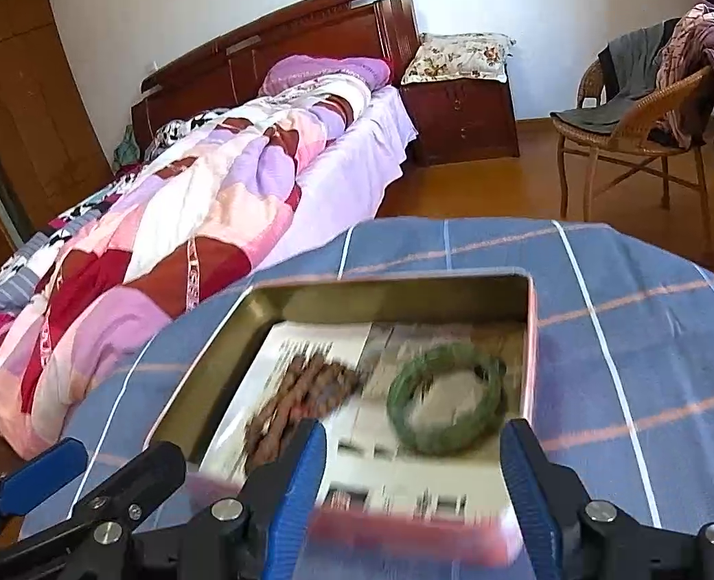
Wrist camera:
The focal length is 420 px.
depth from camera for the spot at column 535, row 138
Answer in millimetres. Around 2028 millimetres.
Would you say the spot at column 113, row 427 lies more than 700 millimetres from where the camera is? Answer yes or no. no
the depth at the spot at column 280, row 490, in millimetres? 83 millimetres from the camera.
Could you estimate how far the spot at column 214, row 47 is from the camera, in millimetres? 2177 millimetres or so.
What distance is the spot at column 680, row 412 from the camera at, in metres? 0.156 metres or so.
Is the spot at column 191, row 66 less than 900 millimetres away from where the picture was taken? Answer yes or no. no
